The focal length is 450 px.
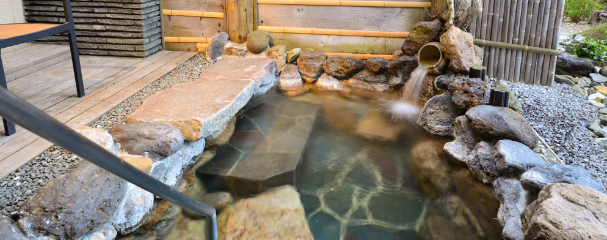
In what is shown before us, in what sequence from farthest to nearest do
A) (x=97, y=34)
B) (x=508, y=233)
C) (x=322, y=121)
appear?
(x=97, y=34) → (x=322, y=121) → (x=508, y=233)

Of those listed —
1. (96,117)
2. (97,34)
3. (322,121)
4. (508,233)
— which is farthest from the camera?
(97,34)

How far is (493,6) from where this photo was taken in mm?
4433

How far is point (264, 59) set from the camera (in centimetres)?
502

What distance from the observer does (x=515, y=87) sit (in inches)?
169

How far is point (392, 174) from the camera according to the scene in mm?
3260

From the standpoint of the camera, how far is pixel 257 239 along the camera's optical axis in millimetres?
2526

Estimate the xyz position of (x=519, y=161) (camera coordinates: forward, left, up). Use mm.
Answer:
(2822, -1352, -257)

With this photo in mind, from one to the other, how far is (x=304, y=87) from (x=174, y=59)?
1.48 meters

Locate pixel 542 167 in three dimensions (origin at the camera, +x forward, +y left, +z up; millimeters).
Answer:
(2680, -1420, -281)

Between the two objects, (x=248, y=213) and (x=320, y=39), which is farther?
(x=320, y=39)

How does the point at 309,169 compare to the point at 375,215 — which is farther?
the point at 309,169

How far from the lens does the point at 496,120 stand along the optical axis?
320 cm

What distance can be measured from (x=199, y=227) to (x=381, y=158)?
59.6 inches

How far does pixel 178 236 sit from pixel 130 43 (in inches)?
123

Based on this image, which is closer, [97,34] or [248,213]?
[248,213]

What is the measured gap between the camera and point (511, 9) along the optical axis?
4.38m

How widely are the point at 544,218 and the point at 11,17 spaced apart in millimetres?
5387

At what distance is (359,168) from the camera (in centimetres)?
334

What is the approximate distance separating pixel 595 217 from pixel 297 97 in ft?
10.3

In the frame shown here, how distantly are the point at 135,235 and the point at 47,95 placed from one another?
1751mm

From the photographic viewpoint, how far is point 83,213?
220 cm

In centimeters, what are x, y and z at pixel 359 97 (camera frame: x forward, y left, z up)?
(485, -60, 24)
